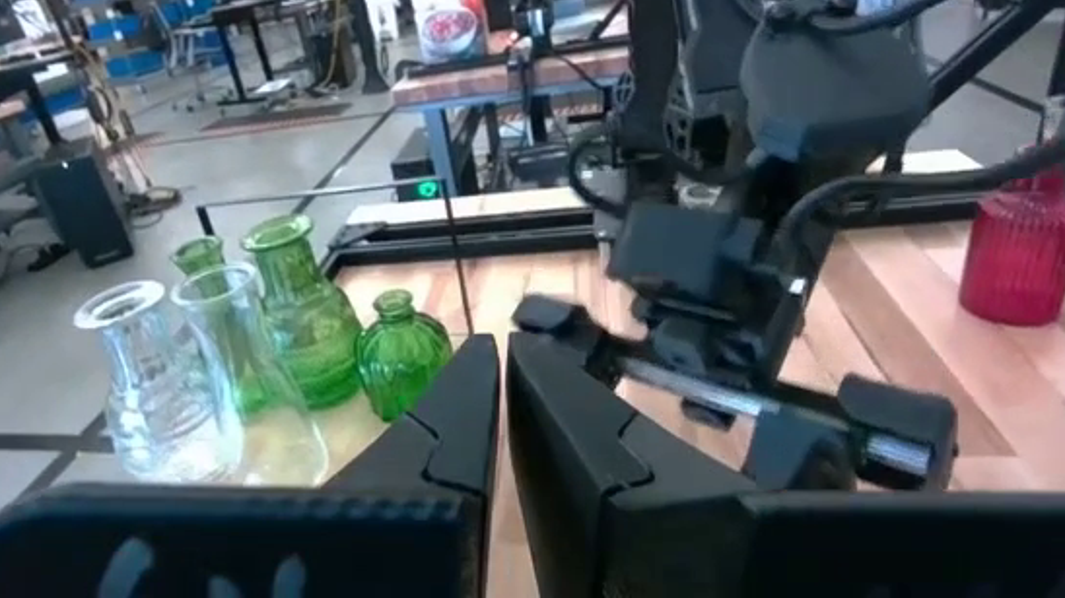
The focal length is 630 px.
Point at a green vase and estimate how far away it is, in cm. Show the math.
Position in the image: (403, 344)
Opposite edges: (366, 389), (423, 315)
Span in the image = √((423 − 366)² + (389 − 315)²) = 93 px
Physical span ≈ 6.3 cm
Depth = focal length × physical span / span in the image = 630 × 6.3 / 93 = 42.7 cm
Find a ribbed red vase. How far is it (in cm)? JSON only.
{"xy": [1013, 288], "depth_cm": 46.4}
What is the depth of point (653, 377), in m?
0.290
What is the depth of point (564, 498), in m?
0.071
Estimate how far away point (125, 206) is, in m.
3.798
